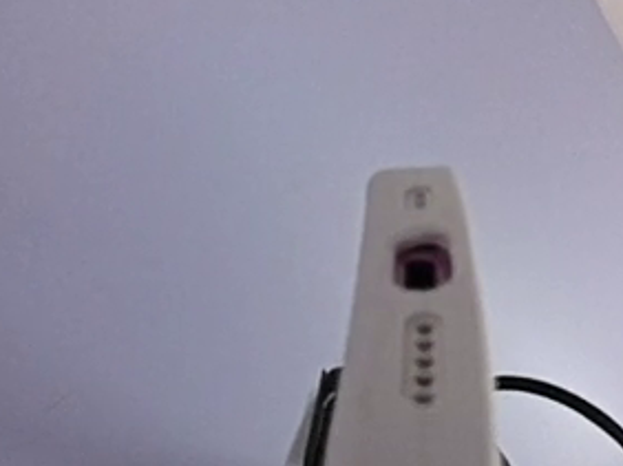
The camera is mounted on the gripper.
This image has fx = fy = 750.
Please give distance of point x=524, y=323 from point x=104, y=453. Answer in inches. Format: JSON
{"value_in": 18.3}
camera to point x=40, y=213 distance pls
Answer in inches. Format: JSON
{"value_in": 28.1}
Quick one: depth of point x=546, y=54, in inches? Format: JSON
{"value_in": 31.3}
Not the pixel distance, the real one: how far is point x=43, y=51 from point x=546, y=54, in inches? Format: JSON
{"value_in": 21.1}
